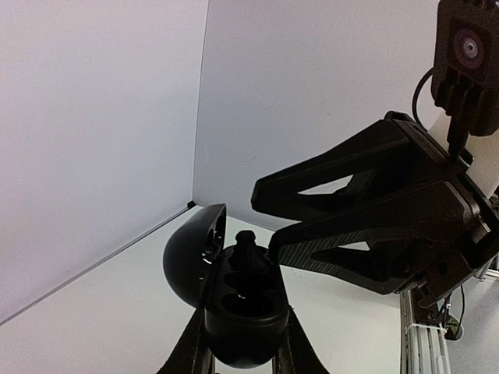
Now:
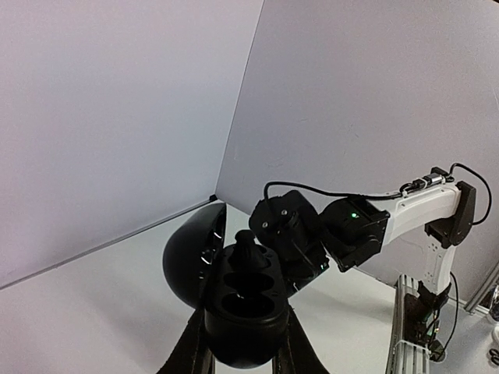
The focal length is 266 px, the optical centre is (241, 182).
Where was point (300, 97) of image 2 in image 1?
[263, 83]
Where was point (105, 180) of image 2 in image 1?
[68, 204]
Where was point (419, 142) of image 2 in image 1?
[397, 109]
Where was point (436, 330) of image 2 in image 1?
[448, 306]
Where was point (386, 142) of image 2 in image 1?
[361, 115]
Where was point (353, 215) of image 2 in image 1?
moved
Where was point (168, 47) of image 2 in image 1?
[110, 53]
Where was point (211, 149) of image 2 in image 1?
[179, 153]
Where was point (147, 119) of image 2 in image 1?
[102, 133]
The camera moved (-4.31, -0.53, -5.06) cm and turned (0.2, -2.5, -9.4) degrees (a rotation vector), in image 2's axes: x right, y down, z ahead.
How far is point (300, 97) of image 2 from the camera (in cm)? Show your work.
In image 1: (263, 83)
Lens distortion: small
Corrected for the turn = (263, 83) rotated by (-0.2, 2.5, 9.4) degrees = (291, 89)
Disparity in x = 291 - 300 = -9 px, too small to triangulate
Depth ≈ 79.6 cm
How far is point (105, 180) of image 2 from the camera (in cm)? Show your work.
In image 1: (68, 204)
Lens distortion: too large to triangulate
Depth ≈ 55.8 cm
